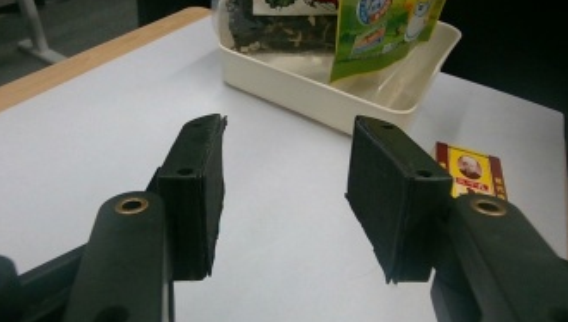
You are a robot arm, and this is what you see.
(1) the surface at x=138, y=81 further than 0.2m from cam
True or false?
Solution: true
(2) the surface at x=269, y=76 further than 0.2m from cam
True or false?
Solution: true
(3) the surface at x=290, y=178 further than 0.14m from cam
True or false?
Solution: true
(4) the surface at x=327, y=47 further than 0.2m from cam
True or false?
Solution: true
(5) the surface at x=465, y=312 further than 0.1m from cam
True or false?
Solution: false
